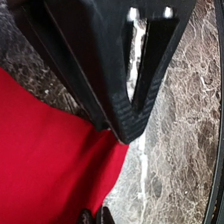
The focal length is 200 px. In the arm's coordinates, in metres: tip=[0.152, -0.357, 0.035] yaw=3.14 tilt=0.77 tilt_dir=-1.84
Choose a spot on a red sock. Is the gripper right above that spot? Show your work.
Red sock: at (13, 143)
Going straight down, the gripper lands at: (84, 206)
Gap right in the picture ≈ -0.042 m
Gap up in the picture ≈ 0.036 m
Picture right, in the arm's axes = (cos(yaw), sin(yaw)) = (cos(3.14), sin(3.14)) = (-1.000, 0.002)
Picture up, in the arm's axes = (-sin(yaw), cos(yaw)) = (-0.002, -1.000)
Move = gap right × picture right + gap up × picture up = -0.042 × (-1.000, 0.002) + 0.036 × (-0.002, -1.000) = (0.042, -0.036) m
Goal = tip + move = (0.152, -0.357) + (0.042, -0.036) = (0.194, -0.393) m
Distance to move = √(0.042² + (-0.036)²) = 0.055 m
Lined up (within 0.02 m)? 0.055 ≥ 0.02, so no
